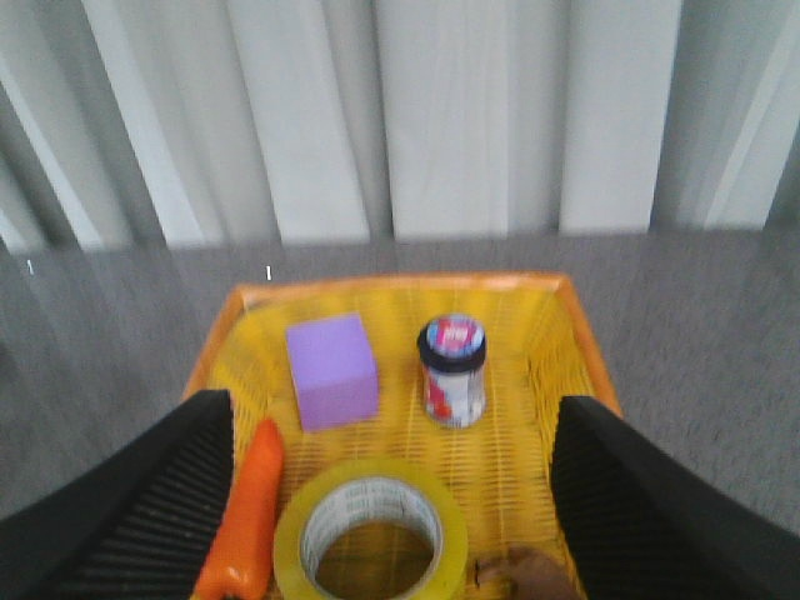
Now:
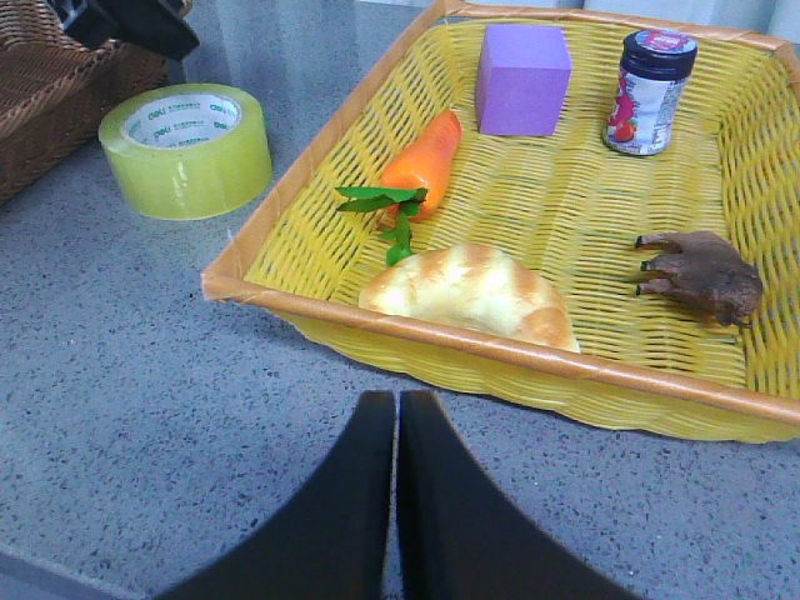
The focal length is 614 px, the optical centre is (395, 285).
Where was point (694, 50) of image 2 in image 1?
[482, 340]
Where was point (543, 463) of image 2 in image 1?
out of view
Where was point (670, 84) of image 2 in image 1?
[469, 374]
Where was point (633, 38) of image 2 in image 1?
[425, 337]
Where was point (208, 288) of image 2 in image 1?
out of view
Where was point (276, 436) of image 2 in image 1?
out of view
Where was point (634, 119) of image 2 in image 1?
[447, 404]
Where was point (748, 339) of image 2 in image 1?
out of view
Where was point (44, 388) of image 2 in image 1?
out of view
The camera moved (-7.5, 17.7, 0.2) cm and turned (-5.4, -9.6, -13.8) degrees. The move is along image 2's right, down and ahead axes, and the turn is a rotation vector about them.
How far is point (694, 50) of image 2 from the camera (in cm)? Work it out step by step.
In image 1: (482, 340)
Lens distortion: small
With the camera's turn undone = (482, 340) rotated by (5.4, 9.6, 13.8) degrees = (579, 316)
Disparity in y = 316 − 50 = 266 px
Pixels from centre = 316 − 285 = 31 px
Depth = (focal length × move down − pixels from centre × move ahead) / disparity = (614 × 17.7 − 31 × 0.2) / 266 = (10867.8 − 6.2) / 266 = 10861.6 / 266 = 40.8 cm
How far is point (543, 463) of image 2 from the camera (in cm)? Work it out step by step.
In image 1: out of view, so can't triangulate
Depth ≈ 28.8 cm
